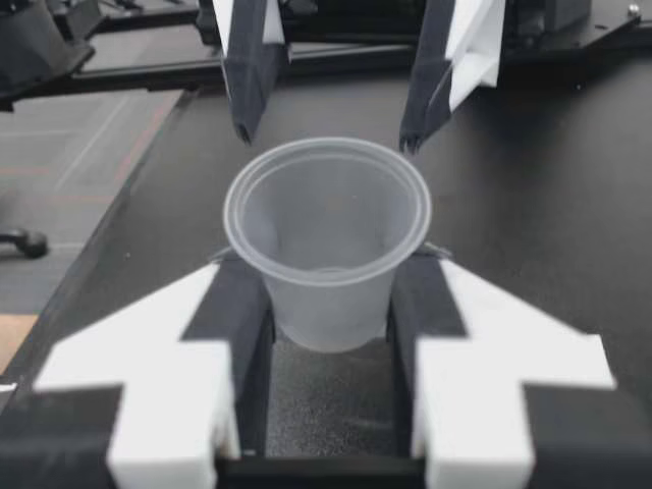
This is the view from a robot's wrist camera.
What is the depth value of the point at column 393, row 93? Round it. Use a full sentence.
From where the picture was taken, the point at column 393, row 93 is about 58 centimetres away.
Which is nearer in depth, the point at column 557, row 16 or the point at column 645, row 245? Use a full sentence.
Checking the point at column 557, row 16 against the point at column 645, row 245, the one with less depth is the point at column 645, row 245.
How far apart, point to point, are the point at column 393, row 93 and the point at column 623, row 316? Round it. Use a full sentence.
A string stretched from the point at column 393, row 93 to the point at column 623, row 316 would measure 31 centimetres.
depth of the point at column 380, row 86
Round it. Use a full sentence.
The distance from the camera to the point at column 380, row 86 comes out to 60 centimetres.
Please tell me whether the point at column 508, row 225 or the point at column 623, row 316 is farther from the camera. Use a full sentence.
Of the point at column 508, row 225 and the point at column 623, row 316, the more distant from the viewpoint is the point at column 508, row 225.
